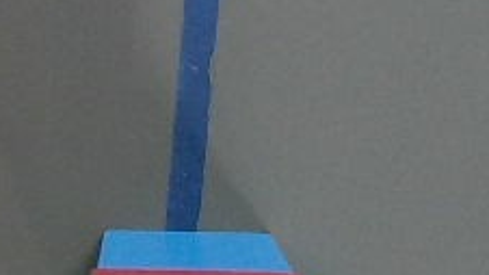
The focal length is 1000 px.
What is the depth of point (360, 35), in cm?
29.2
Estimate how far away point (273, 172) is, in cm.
29.3
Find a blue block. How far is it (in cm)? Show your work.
Location: (128, 250)
Endpoints: (102, 249), (280, 252)
Apparent size = sqrt((280 - 102)^2 + (252 - 249)^2) = 178 px
True size: about 4.8 cm
Depth = focal length * true size / apparent size = 1000 * 4.8 / 178 = 27.0 cm
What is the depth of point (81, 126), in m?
0.292
